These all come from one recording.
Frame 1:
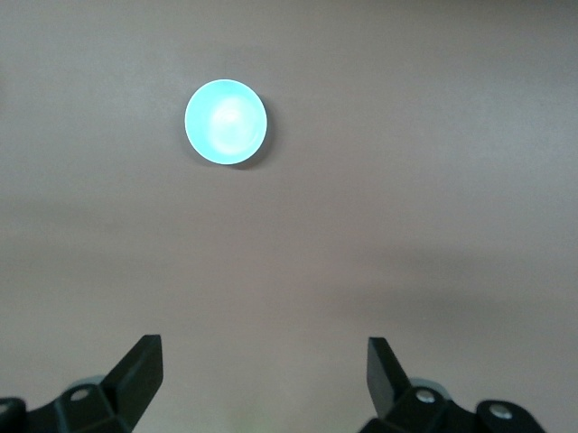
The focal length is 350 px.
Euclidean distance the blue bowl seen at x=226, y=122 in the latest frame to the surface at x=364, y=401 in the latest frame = 54cm
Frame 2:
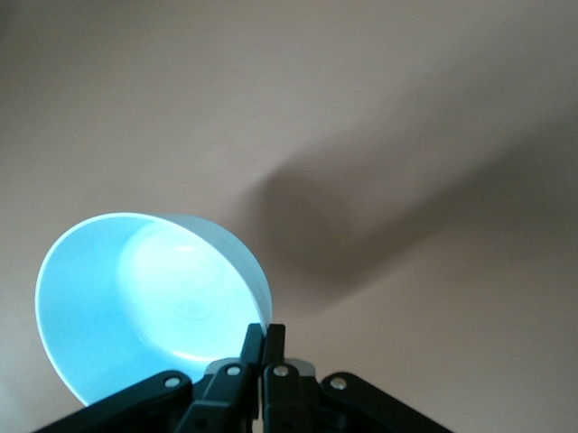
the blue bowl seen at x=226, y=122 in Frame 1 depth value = 54cm
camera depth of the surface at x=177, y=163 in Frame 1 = 56cm
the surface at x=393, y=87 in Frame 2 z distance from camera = 25cm
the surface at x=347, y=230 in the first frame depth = 57cm
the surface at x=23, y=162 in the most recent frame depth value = 34cm
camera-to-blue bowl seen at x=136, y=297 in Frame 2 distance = 21cm
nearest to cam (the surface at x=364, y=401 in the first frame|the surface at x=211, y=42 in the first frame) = The surface at x=211, y=42 in the first frame
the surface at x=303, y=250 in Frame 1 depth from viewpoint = 58cm
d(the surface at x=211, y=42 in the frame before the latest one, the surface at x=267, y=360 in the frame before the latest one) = 53cm
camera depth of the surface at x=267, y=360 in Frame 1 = 61cm
